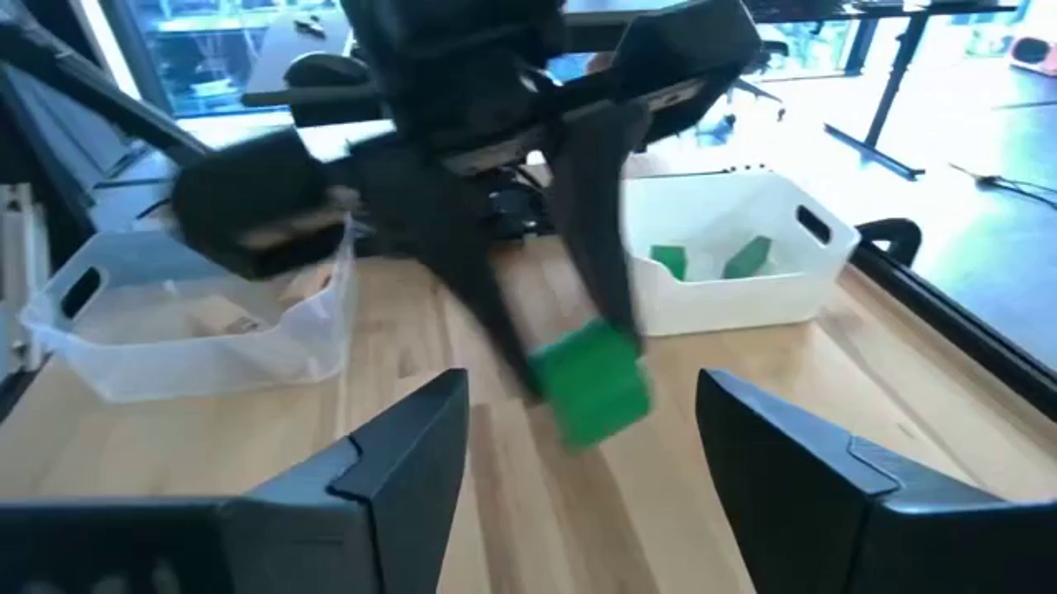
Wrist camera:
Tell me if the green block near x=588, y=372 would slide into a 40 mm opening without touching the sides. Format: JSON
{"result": true}

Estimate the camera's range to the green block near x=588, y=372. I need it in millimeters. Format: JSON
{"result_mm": 165}

